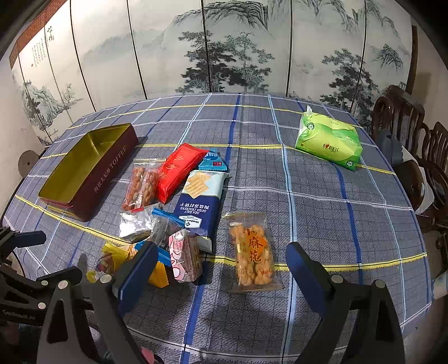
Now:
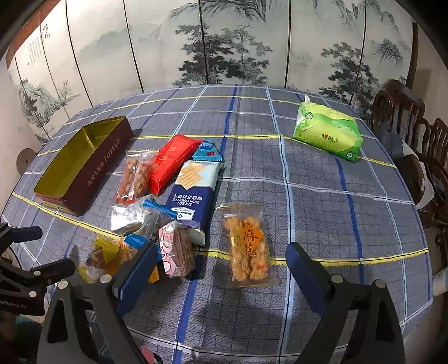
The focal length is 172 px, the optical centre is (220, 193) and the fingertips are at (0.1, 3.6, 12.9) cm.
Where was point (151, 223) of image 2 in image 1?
[161, 230]
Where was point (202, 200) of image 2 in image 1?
[209, 209]
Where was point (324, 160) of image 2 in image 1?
[325, 170]
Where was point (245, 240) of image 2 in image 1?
[250, 247]
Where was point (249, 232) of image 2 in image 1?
[253, 239]
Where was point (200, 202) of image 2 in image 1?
[207, 211]
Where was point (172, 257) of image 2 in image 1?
[182, 263]
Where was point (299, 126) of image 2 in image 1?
[301, 136]
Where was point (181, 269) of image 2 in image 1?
[189, 275]
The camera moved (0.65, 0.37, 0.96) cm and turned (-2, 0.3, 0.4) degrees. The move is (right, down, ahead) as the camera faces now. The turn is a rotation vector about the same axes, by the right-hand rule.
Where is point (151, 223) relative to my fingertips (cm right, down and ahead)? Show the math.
Match in image 1: (161, 230)
Lens distortion: small
Corrected for the turn = (161, 230) rotated by (2, -0.3, -0.4) degrees = (161, 224)
Parallax in x = 161 - 151 = 10 px
Pixels from centre = 161 - 220 = -59 px
Depth = (focal length * move right - pixels from centre * move ahead) / parallax = (172 * 0.65 - (-59) * 0.96) / 10 = (111.8 - (-56.64)) / 10 = 168.44 / 10 = 16.8 cm
Right of the camera: about -7.3 cm
Down from the camera: about 3.1 cm
From the fingertips = (right, down, depth) - fingertips = (-7.3, 3.1, 16.8) - (0.1, 3.6, 12.9) = (-7.4, -0.5, 3.9) cm
Between the fingers? no
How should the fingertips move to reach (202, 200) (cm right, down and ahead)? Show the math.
Match in image 1: (209, 209)
Lens distortion: small
Corrected for the turn = (209, 209) rotated by (2, -0.3, -0.4) degrees = (208, 203)
Parallax in x = 208 - 202 = 6 px, too small to triangulate
Estimated depth: about 20.4 cm
Right of the camera = (x - centre x) * depth / focal length = (202 - 220) * 20.4 / 172 = -2.1 cm
Down from the camera = (y - centre y) * depth / focal length = (200 - 193) * 20.4 / 172 = 0.8 cm
From the fingertips = (right, down, depth) - fingertips = (-2.1, 0.8, 20.4) - (0.1, 3.6, 12.9) = (-2.2, -2.8, 7.5) cm
Between the fingers? no
